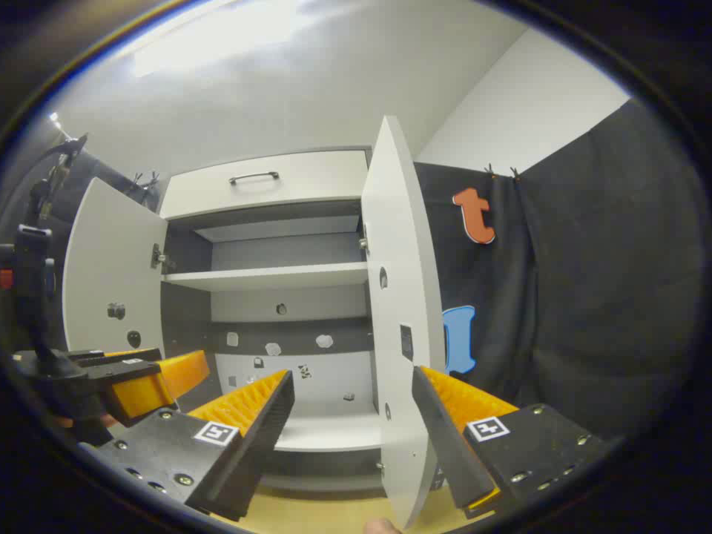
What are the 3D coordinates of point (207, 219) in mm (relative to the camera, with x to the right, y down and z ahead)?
(-341, -126, 463)

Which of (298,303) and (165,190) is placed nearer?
(165,190)

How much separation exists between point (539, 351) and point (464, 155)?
1.494m

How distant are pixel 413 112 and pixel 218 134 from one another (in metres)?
1.655

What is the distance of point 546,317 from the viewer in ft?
2.412

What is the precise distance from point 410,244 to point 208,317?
0.651 meters

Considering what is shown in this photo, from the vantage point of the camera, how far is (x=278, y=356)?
0.659m

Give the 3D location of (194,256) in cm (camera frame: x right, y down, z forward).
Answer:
(-44.3, -3.6, 54.8)

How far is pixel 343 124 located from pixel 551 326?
2.110 metres

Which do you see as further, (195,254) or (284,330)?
(284,330)

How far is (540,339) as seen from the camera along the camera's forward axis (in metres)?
0.744

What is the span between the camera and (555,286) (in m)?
0.717

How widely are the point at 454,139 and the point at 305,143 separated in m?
1.285

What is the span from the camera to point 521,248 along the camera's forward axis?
83.4cm

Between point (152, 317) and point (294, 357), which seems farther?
point (294, 357)

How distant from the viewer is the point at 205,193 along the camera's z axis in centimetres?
44.2

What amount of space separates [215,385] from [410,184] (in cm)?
77.7

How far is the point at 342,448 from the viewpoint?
0.402 metres

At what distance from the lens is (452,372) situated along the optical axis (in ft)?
2.500

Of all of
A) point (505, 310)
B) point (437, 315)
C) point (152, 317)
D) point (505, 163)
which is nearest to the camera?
point (437, 315)

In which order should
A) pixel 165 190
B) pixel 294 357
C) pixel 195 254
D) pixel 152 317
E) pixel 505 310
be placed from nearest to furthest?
pixel 152 317, pixel 165 190, pixel 195 254, pixel 294 357, pixel 505 310

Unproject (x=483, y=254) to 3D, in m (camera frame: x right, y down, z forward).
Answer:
(0.505, -0.057, 0.843)

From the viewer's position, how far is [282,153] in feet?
1.647
